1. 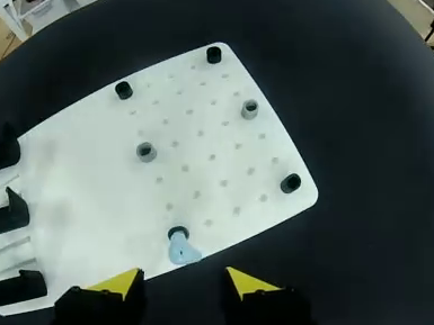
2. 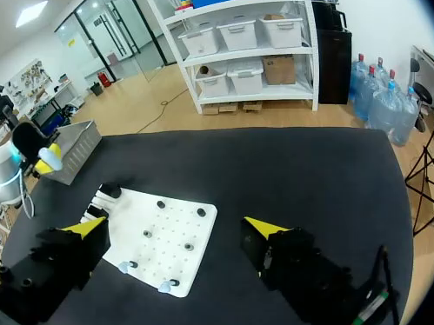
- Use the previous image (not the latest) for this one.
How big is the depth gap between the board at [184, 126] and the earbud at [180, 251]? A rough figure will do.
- 0.06 m
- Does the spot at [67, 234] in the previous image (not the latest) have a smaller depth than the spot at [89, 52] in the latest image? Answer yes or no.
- yes
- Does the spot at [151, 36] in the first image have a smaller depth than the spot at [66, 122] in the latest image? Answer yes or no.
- yes
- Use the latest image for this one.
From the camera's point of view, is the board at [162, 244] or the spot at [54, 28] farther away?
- the spot at [54, 28]
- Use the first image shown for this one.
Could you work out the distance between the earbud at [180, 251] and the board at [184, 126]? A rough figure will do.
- 0.09 m
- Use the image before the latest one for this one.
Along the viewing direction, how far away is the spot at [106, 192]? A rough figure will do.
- 0.16 m
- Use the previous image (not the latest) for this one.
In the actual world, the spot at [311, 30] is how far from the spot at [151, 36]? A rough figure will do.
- 0.17 m
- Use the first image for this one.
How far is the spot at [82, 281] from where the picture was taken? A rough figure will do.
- 0.13 m
